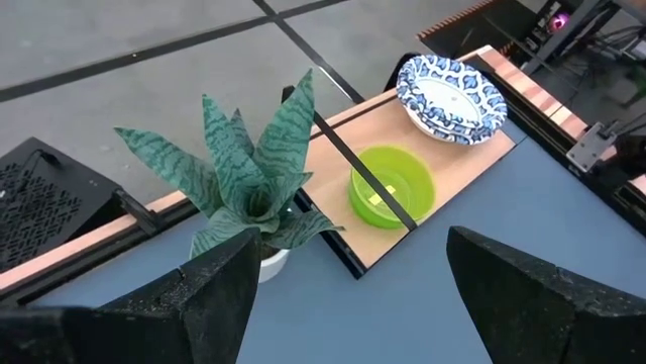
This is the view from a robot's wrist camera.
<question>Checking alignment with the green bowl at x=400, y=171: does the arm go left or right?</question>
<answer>right</answer>
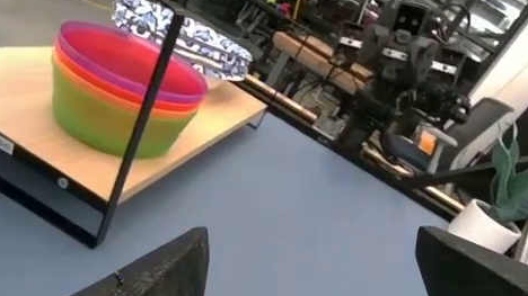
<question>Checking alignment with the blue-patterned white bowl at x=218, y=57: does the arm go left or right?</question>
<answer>left</answer>
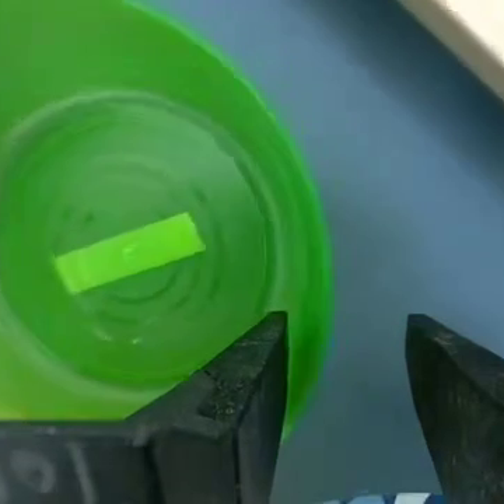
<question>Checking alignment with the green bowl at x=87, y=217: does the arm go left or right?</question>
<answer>left</answer>
